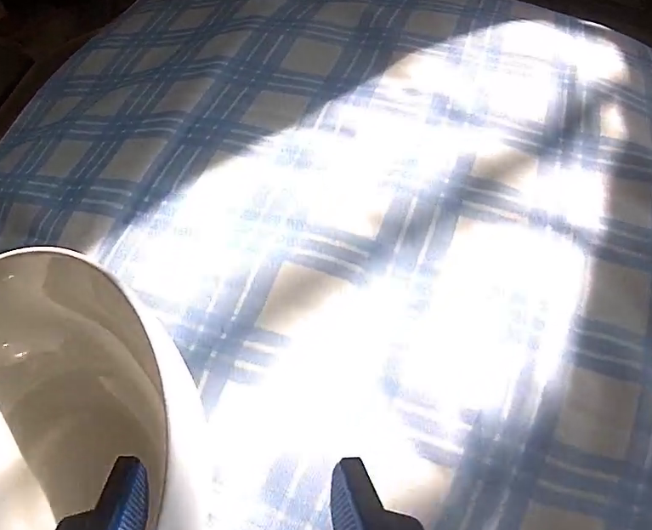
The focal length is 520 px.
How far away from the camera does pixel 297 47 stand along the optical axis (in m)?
0.288

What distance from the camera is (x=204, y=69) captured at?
285mm

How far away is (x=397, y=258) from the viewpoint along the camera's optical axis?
203 mm

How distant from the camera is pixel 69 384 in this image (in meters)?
0.175

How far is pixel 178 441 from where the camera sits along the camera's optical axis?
10.7 centimetres

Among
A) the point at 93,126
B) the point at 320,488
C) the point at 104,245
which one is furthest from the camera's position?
the point at 93,126

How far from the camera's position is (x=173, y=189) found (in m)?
0.233

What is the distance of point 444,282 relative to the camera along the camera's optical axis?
0.196 m

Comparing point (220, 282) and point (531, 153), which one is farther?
point (531, 153)

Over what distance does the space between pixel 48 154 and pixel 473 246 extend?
0.244 meters

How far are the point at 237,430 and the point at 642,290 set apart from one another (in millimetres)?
166

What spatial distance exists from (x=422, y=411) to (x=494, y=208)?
0.093 meters

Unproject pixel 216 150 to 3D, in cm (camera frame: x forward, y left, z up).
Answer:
(24.5, 5.1, 5.6)

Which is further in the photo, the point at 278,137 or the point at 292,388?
the point at 278,137

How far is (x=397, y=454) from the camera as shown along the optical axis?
16.4 cm

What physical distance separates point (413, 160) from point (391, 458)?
130mm

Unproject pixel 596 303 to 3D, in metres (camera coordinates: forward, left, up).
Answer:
(0.185, -0.106, -0.011)

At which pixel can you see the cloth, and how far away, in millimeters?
(411,300), 193 millimeters
